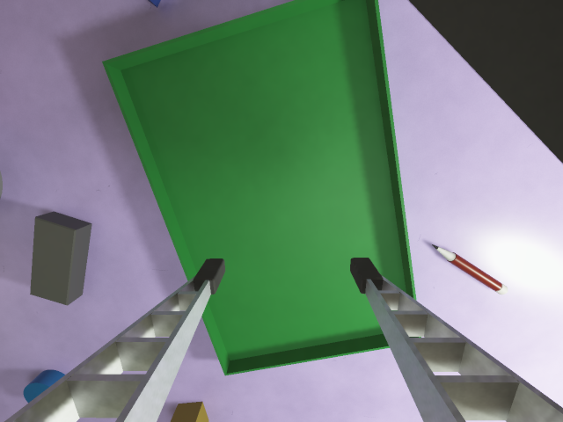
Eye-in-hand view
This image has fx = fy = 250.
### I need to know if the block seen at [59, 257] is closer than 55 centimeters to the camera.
yes

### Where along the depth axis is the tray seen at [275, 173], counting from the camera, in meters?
about 0.226 meters

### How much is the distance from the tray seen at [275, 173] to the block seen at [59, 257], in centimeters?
about 22.2 centimeters

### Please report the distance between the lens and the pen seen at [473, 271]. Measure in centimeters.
about 23.7 centimeters

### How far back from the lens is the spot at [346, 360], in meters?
about 0.283 meters

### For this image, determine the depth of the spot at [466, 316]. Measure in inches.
about 10.3 inches

